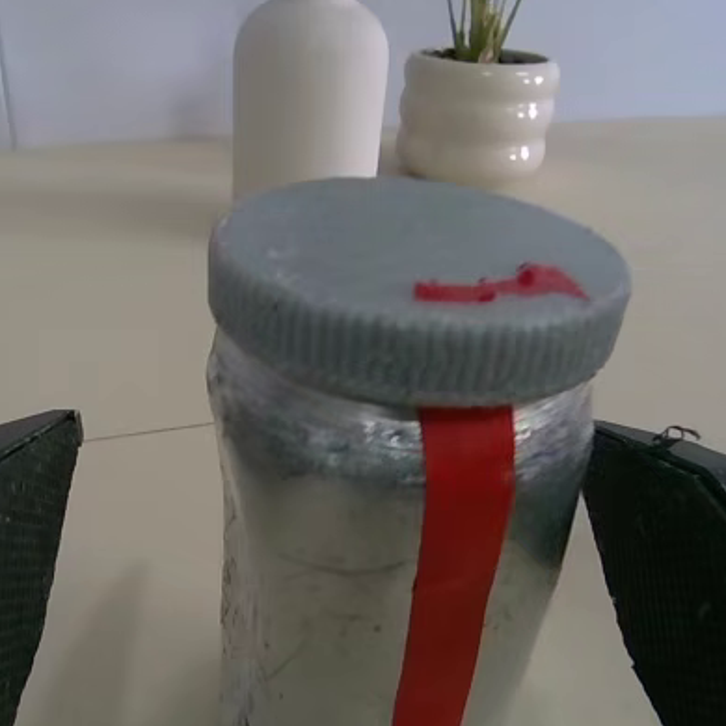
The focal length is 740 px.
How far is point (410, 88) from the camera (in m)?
0.524
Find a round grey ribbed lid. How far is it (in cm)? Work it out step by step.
Pixel: (345, 280)
Opposite edges: (209, 283), (626, 302)
Apparent span = √((626 − 209)² + (302 − 283)²) = 417 px
Actual span ≈ 4.3 cm
Depth = focal length × actual span ÷ apparent span = 740 × 4.3 ÷ 417 = 7.6 cm
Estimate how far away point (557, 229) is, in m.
0.089
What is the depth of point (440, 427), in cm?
7.1
